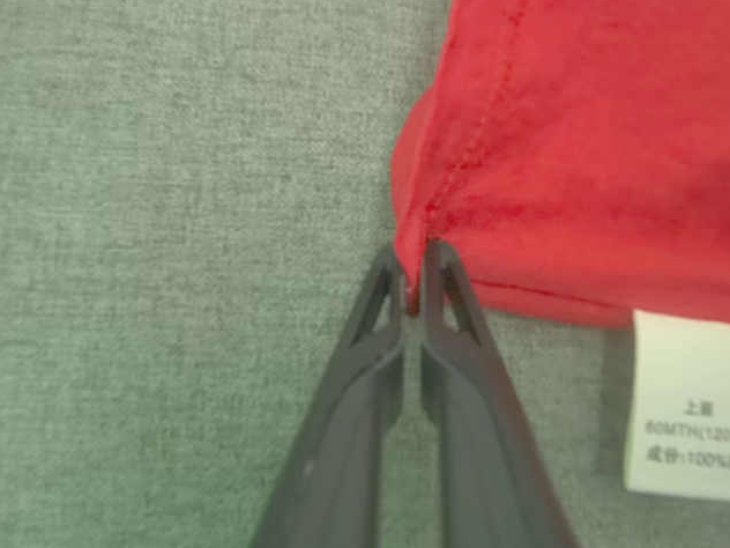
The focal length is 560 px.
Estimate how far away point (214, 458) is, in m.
0.098
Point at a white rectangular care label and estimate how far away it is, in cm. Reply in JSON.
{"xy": [700, 400], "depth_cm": 11.0}
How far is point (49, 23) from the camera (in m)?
0.116
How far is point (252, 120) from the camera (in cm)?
11.6
